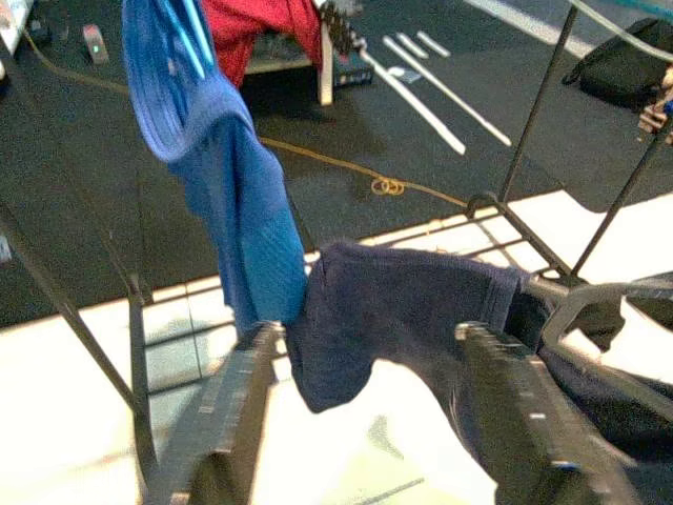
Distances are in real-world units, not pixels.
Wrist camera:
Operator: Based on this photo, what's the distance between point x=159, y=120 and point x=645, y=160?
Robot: About 845 mm.
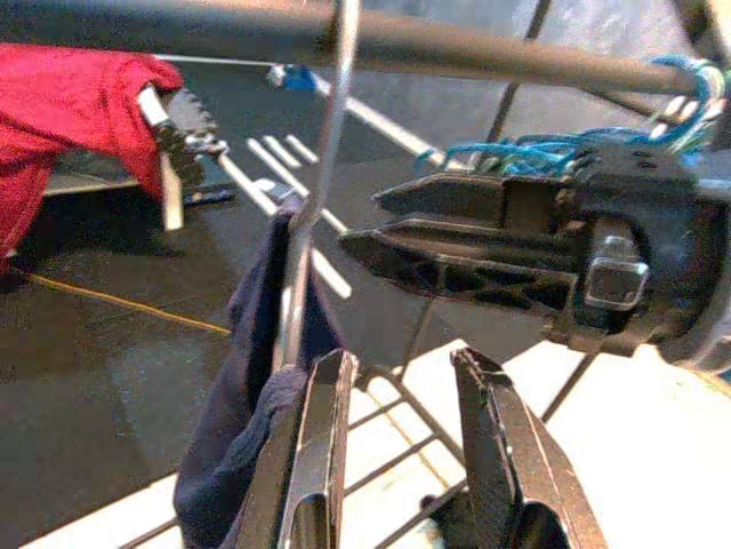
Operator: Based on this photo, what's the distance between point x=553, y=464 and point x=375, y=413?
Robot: About 1060 mm.
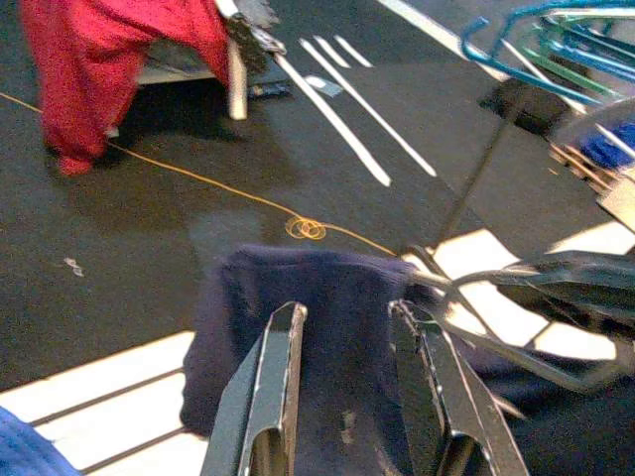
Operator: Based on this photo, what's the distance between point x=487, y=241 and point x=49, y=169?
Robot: About 1339 mm.
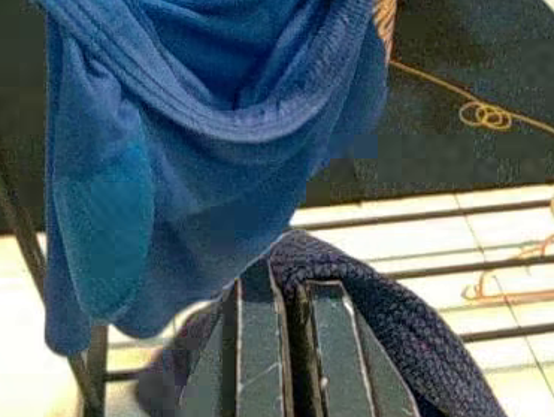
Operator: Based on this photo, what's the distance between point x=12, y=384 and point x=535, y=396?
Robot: About 753 mm.
